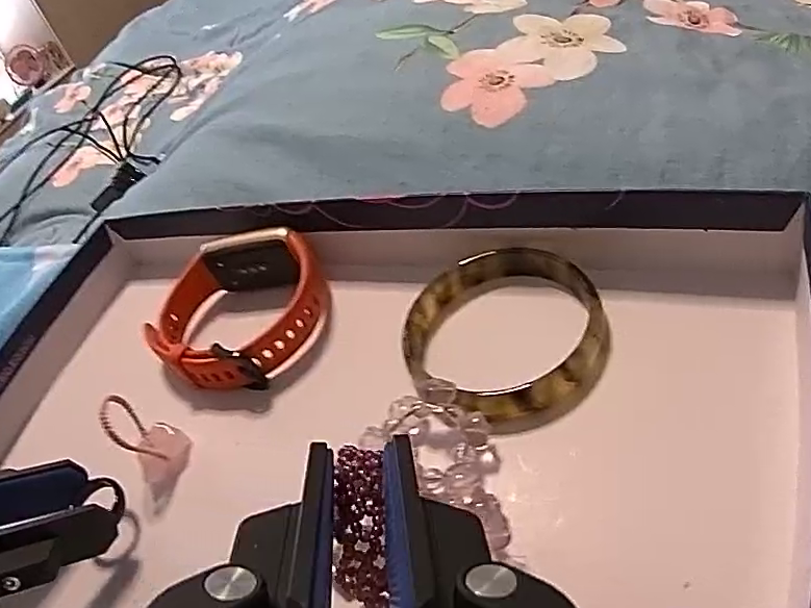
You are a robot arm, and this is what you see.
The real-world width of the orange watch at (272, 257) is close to 3 inches.
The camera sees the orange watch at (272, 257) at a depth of 10 inches.
